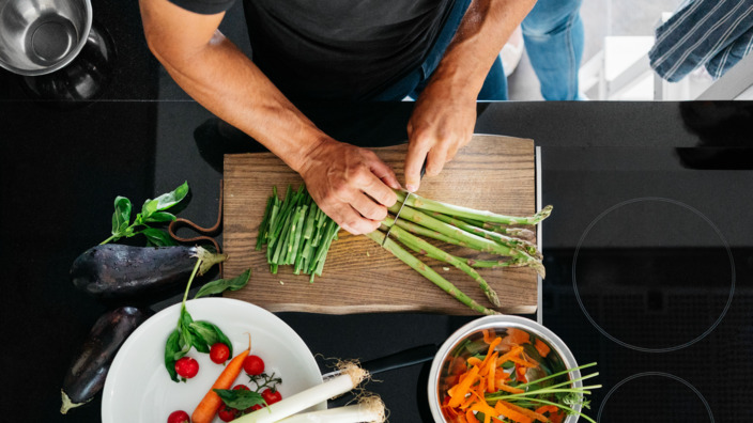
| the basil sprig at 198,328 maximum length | 16cm |
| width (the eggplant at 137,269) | 6cm |
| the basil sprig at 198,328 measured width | 7cm |
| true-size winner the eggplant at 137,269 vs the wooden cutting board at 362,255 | The wooden cutting board |
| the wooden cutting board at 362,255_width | 21cm |
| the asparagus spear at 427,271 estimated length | 19cm |
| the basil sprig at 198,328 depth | 96cm |
